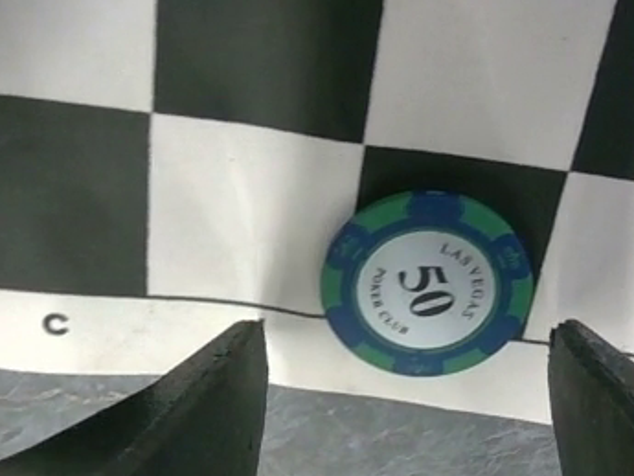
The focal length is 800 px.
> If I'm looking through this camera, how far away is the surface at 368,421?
16.9 centimeters
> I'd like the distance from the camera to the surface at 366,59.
13.1 centimeters
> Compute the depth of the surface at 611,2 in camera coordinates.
12.4 centimeters
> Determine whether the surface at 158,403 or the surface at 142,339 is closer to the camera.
the surface at 158,403
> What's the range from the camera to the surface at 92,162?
14.5 centimeters
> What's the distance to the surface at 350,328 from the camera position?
15.4 centimeters
